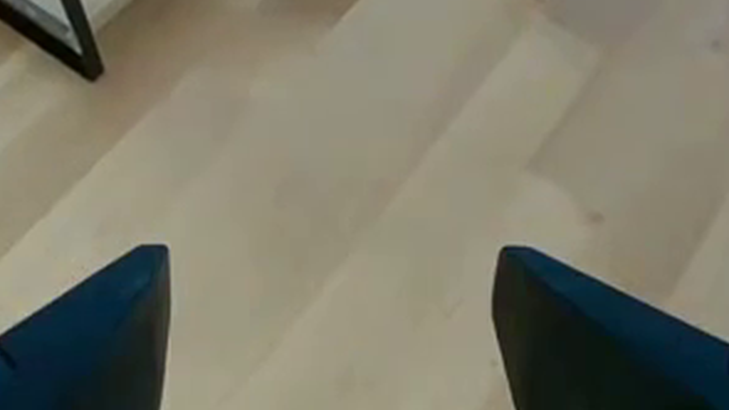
Point (515, 376) is how far from the camera, in m? -> 0.102
How far is point (16, 235) from me, looking through this camera, in m? -> 0.402
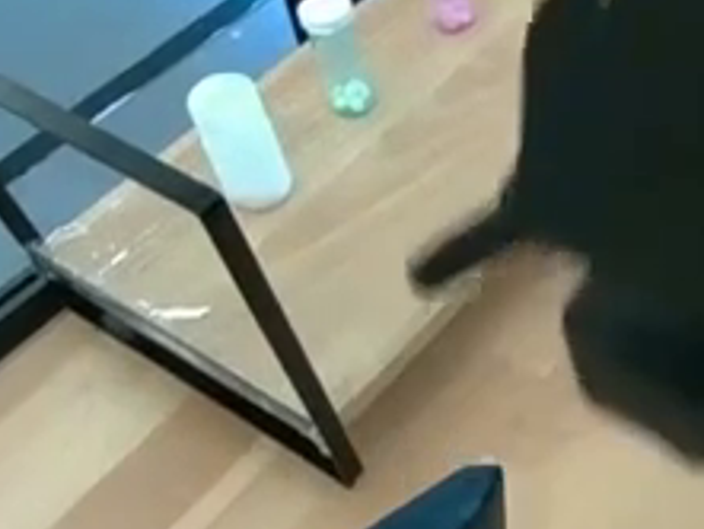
Point (463, 304) is how far from the camera, in m? -> 0.492
How far is point (352, 473) from me, looking through this camera, in m? -> 0.472
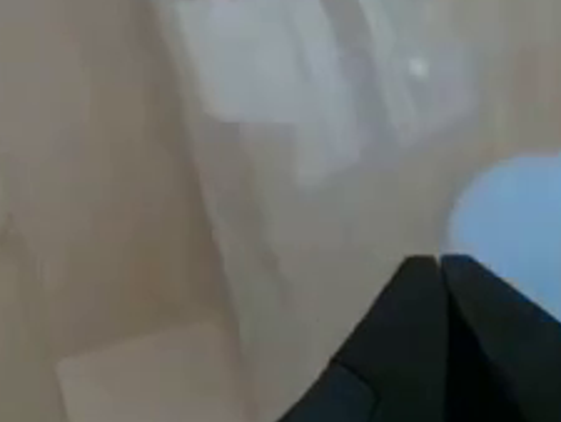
Point (195, 203) is how far from the camera, in m? -> 0.184
How far is point (180, 365) from me, looking through this camera, in m? -> 0.185
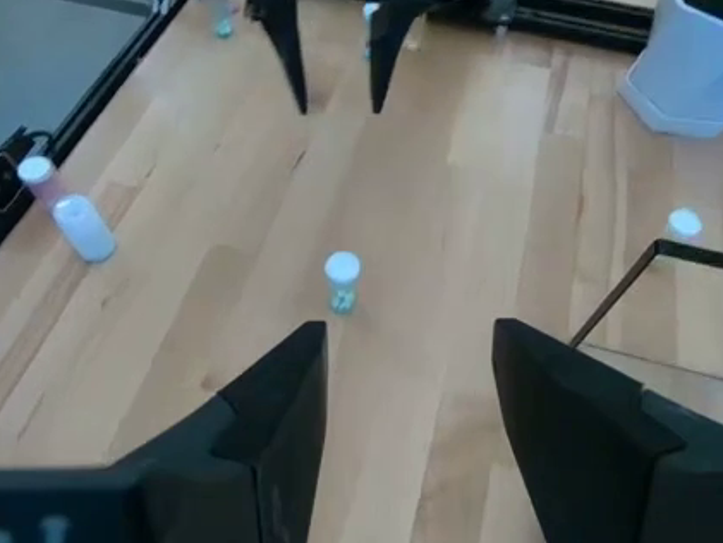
Point (409, 308) is how far from the camera, in m? -> 0.495
How far is point (675, 184) from me, looking through this camera, in m? -> 0.577
